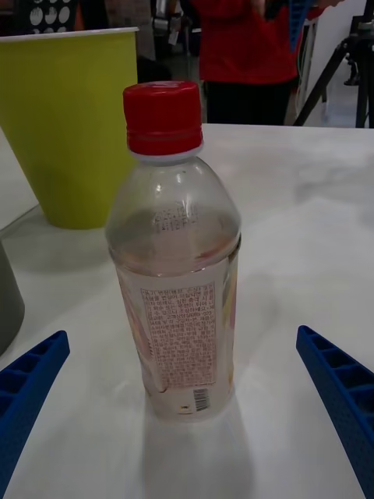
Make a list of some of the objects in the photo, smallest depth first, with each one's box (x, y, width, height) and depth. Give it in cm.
clear plastic bottle: [106, 82, 135, 339], 12.8 cm
yellow-green cup: [0, 28, 136, 200], 33.4 cm

